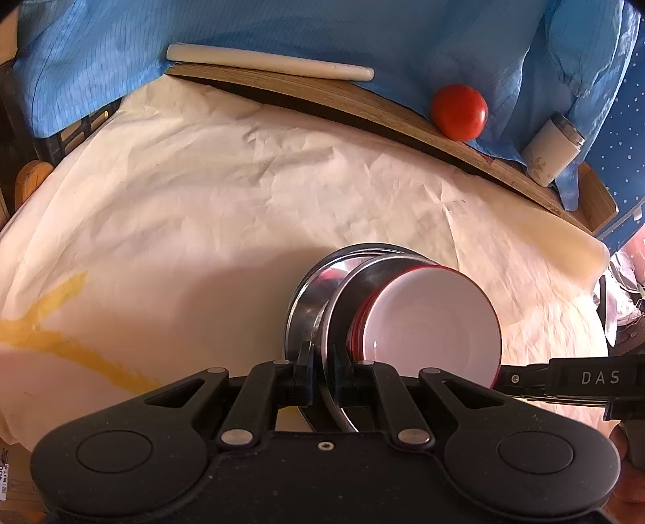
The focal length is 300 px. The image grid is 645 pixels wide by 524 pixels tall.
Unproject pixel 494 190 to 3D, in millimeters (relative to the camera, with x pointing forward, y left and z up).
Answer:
(372, -241, 131)

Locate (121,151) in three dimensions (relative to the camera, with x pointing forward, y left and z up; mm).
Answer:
(221, 193, 124)

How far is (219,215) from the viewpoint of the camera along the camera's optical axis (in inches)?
8.97

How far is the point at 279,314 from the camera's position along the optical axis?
0.671 ft

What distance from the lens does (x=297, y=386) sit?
10.0 cm

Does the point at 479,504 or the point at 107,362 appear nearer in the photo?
the point at 479,504

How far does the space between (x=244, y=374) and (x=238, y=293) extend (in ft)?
0.185

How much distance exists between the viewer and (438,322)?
0.527ft

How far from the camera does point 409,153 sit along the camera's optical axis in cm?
34.9

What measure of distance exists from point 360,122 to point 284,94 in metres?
0.095

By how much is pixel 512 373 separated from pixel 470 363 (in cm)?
2.8

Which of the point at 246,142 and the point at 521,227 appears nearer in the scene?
the point at 246,142

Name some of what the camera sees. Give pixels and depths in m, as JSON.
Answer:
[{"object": "steel bowl", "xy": [343, 298], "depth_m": 0.155}, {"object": "red tomato", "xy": [458, 111], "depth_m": 0.276}, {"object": "white cup", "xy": [550, 151], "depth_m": 0.313}, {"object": "white stick", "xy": [270, 65], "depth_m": 0.255}]

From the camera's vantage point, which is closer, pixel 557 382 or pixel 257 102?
pixel 557 382

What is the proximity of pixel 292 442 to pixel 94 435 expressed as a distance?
0.048 meters

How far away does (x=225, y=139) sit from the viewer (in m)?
0.285

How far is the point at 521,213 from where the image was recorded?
372 millimetres

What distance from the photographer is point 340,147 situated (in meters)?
0.326
